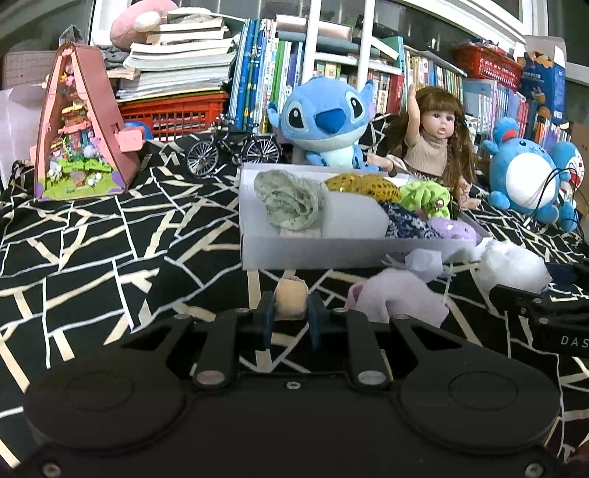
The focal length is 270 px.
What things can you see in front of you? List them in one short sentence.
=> I can see books, plush toys, a doll, a small model bicycle, a pink toy house, red baskets and a shallow box of fabric items on a patterned cloth.
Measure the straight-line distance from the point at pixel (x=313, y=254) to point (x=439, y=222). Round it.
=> 6 inches
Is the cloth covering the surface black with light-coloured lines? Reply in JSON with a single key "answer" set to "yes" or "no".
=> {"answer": "yes"}
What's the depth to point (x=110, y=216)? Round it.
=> 11 inches
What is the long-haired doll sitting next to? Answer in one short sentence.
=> The doll is next to a blue plush toy with big ears.
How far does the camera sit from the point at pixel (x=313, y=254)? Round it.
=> 9 inches
